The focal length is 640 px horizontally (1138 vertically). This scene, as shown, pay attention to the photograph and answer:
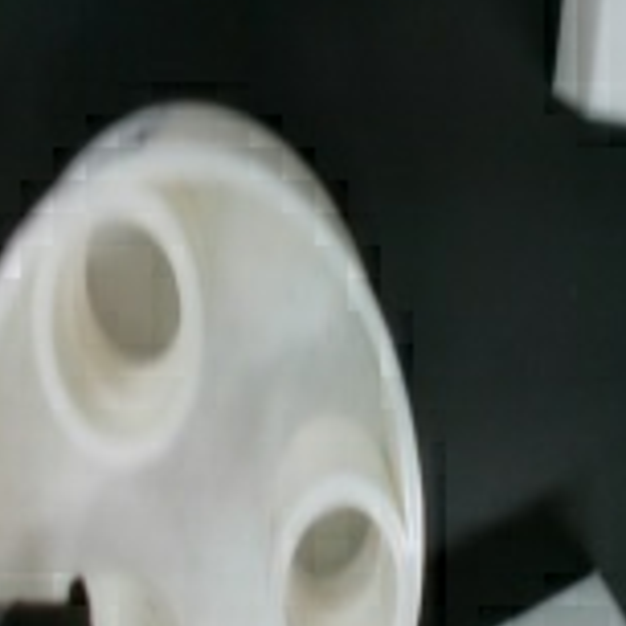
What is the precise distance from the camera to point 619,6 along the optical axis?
127 millimetres

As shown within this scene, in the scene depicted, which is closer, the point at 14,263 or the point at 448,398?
the point at 14,263

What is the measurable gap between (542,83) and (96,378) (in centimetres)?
11.5

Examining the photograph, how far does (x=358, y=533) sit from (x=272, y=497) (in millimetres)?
25

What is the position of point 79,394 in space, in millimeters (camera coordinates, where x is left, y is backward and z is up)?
(50, -139, -10)

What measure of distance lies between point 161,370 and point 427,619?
3.45 inches

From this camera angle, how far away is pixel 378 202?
163 mm

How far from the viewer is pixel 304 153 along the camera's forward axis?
0.523 ft

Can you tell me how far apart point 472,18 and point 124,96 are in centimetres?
8.4

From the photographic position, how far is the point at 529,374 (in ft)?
0.58

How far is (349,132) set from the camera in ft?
0.52

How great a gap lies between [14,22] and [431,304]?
0.351ft

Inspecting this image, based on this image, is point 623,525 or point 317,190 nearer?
point 317,190

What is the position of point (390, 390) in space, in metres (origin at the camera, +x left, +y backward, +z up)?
(-0.018, -0.150, -0.010)

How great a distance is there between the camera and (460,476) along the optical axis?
178mm

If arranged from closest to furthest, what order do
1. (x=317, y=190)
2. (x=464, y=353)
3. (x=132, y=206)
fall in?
1. (x=132, y=206)
2. (x=317, y=190)
3. (x=464, y=353)

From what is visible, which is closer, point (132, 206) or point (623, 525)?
point (132, 206)

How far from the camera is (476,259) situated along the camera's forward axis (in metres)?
0.17

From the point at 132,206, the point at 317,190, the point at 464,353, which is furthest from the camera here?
the point at 464,353

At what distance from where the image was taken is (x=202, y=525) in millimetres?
165

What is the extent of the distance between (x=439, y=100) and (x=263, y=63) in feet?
0.14

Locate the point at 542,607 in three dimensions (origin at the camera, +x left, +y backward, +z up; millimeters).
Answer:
(-66, -187, -48)

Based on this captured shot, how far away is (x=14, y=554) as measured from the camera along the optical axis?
6.20 inches
